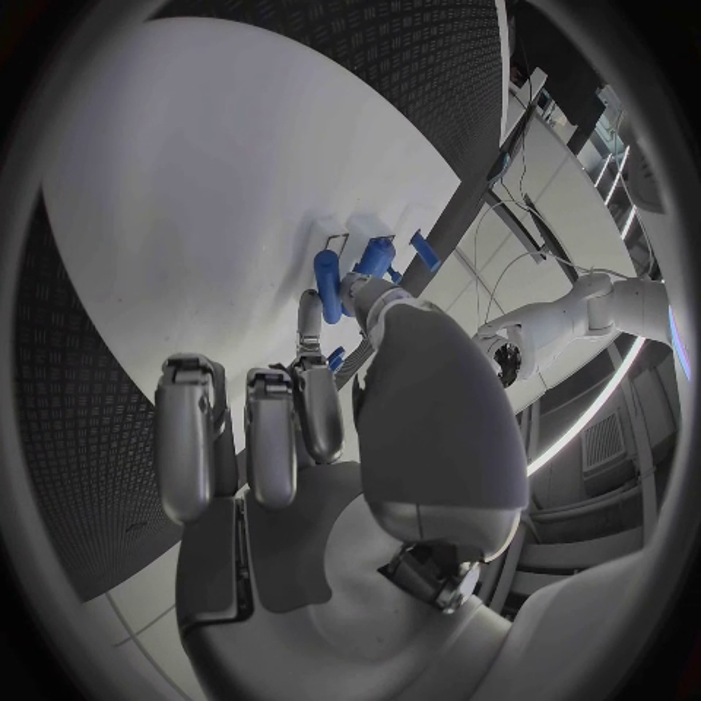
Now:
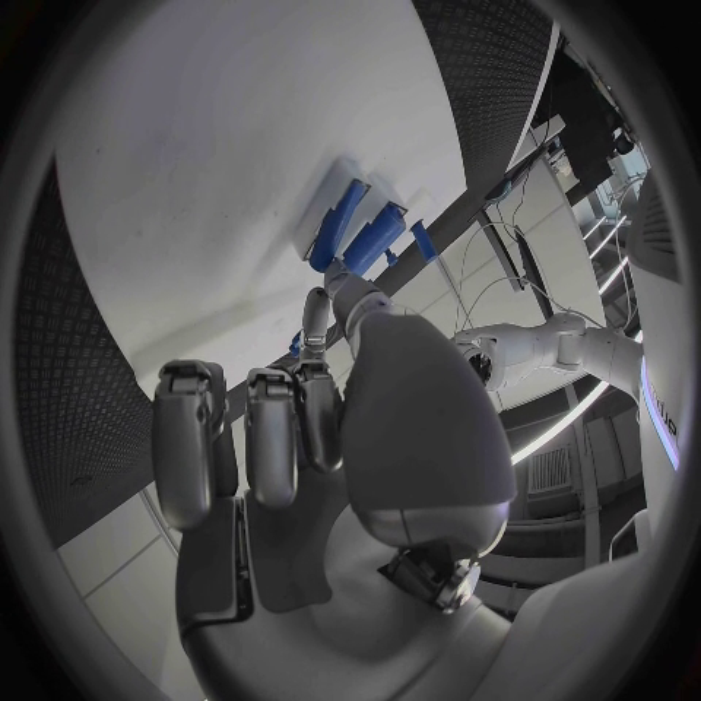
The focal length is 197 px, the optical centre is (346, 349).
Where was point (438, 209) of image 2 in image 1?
[435, 213]
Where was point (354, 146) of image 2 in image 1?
[324, 205]
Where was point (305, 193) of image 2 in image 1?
[293, 259]
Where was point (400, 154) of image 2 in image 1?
[374, 187]
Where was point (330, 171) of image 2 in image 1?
[310, 234]
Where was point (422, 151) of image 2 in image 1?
[397, 174]
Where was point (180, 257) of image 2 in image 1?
[201, 342]
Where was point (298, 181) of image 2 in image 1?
[283, 254]
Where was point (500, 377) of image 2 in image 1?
[531, 363]
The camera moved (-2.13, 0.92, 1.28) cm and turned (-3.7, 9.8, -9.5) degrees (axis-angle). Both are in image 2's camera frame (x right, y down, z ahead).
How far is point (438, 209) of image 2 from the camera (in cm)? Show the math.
Same point in image 1: (435, 213)
Lens distortion: too large to triangulate
Depth by eye ≈ 25.2 cm
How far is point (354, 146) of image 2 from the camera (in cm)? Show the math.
Same point in image 1: (324, 205)
Lens distortion: too large to triangulate
Depth by eye ≈ 8.2 cm
